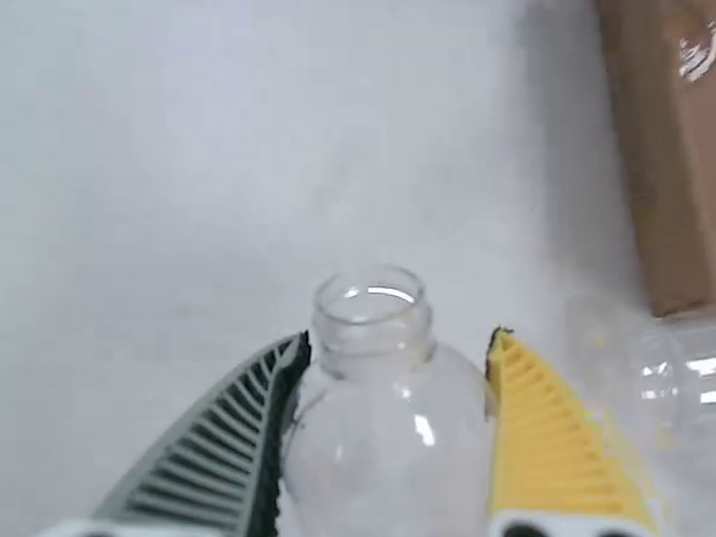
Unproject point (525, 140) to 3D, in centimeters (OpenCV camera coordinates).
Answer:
(6.6, -5.1, 21.7)

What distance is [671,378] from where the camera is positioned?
0.648 feet

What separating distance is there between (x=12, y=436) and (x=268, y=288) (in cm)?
13.2

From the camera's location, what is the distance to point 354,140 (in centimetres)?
23.0

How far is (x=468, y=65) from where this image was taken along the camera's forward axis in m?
0.225

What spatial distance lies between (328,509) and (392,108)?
0.168 meters

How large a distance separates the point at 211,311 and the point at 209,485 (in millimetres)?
154

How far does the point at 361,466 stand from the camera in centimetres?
10.3

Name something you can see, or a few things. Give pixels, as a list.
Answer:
- uncapped bottle [371, 319]

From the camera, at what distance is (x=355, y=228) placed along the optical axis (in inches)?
8.88

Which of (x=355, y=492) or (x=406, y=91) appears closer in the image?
(x=355, y=492)

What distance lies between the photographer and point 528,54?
222mm

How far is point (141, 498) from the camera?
0.271 ft

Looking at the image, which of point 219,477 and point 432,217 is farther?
point 432,217

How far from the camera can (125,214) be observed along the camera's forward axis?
0.248 metres

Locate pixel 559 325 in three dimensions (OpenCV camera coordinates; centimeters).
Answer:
(7.6, 2.2, 20.7)

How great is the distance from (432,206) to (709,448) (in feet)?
0.432

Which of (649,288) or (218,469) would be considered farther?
(649,288)
